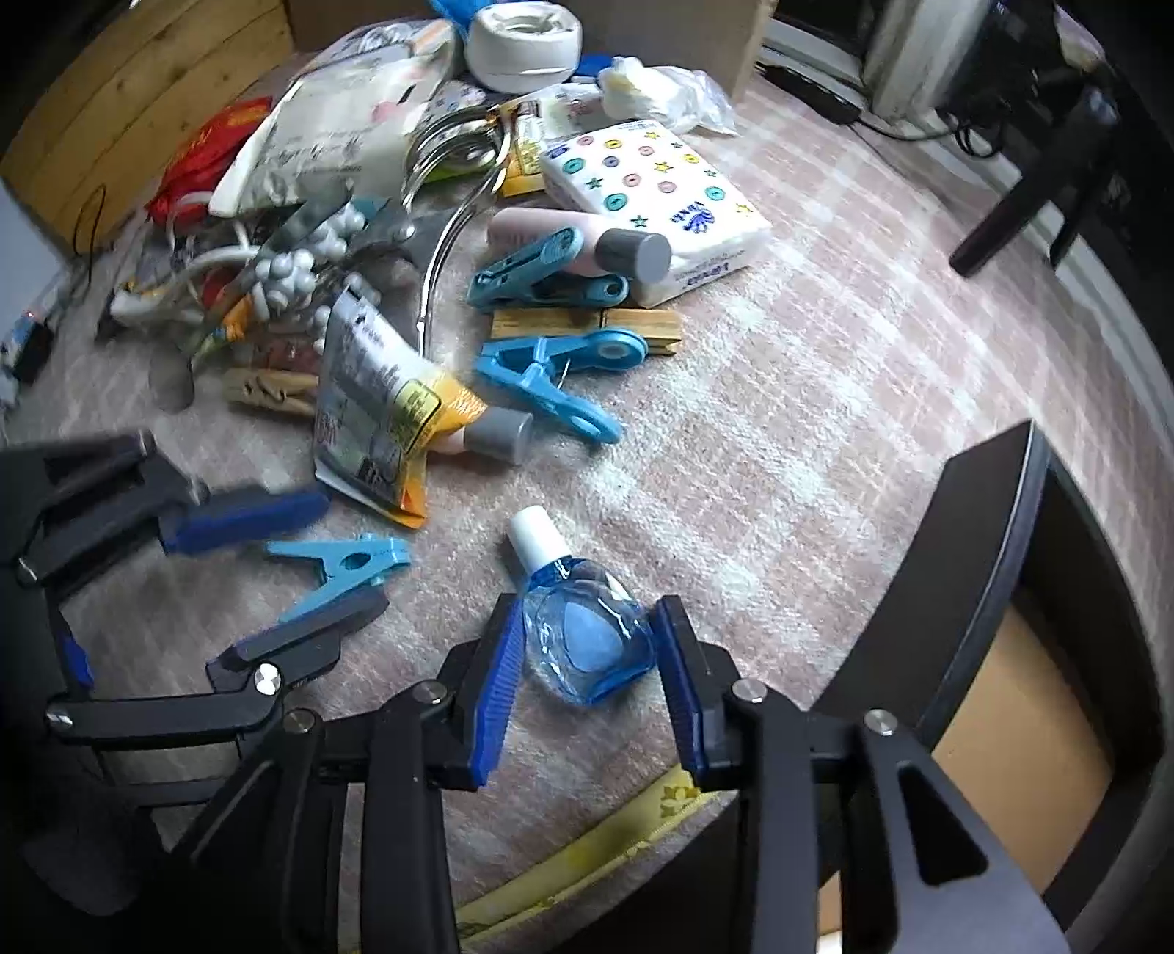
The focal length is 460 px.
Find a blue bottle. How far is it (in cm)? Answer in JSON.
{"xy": [588, 641], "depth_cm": 10.6}
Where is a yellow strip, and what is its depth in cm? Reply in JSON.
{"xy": [670, 800], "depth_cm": 10.6}
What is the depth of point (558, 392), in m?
0.12
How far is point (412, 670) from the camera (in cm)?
12.3
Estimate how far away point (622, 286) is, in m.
0.13
